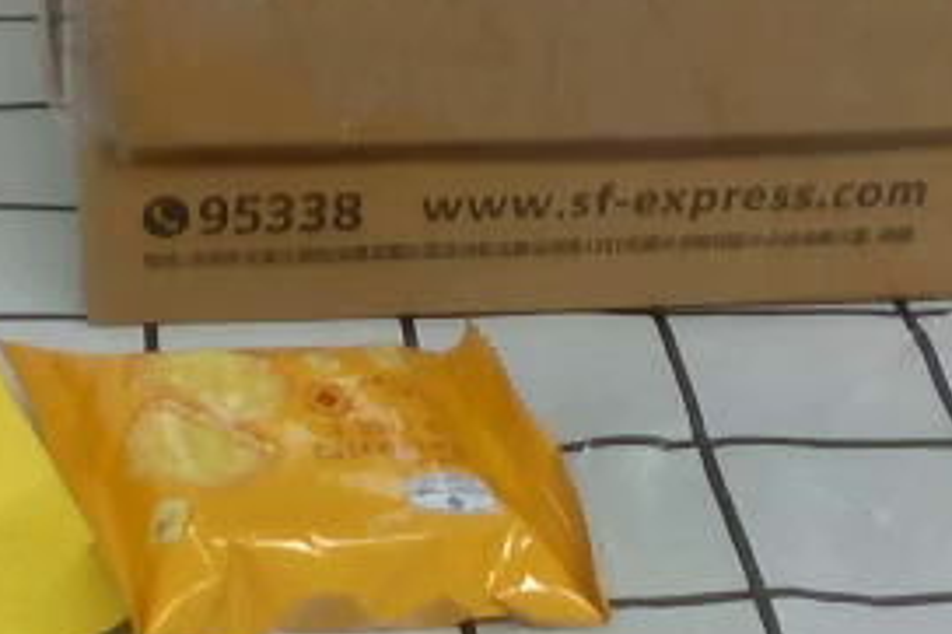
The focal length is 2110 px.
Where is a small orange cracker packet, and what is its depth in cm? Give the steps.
Position in the image: (376, 488)
Opposite edges: (302, 353), (310, 633)
Size in pixels = √((310 − 302)² + (633 − 353)²) = 280 px
True size ≈ 4.7 cm
Distance from the camera = focal length × true size / size in pixels = 2110 × 4.7 / 280 = 35.4 cm
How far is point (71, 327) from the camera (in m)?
0.403
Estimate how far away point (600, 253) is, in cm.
39.9
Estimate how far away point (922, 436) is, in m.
0.388
